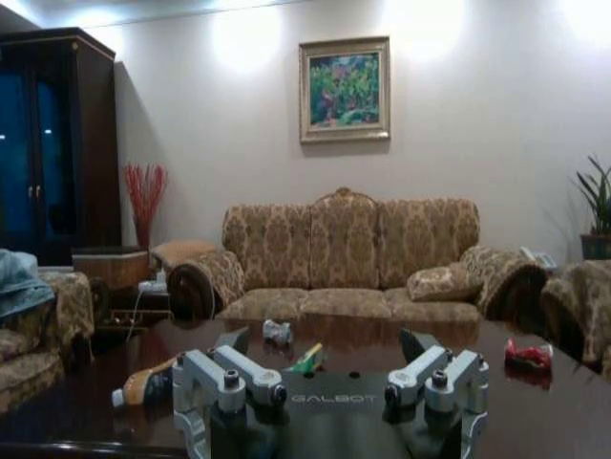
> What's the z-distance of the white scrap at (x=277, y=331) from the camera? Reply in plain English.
The z-distance from the camera to the white scrap at (x=277, y=331) is 1.24 m.
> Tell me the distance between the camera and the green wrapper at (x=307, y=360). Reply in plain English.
The green wrapper at (x=307, y=360) has a depth from the camera of 0.93 m.
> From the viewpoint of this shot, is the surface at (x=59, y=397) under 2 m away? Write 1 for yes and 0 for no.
1
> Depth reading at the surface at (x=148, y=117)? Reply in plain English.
In camera coordinates, the surface at (x=148, y=117) has a depth of 3.02 m.
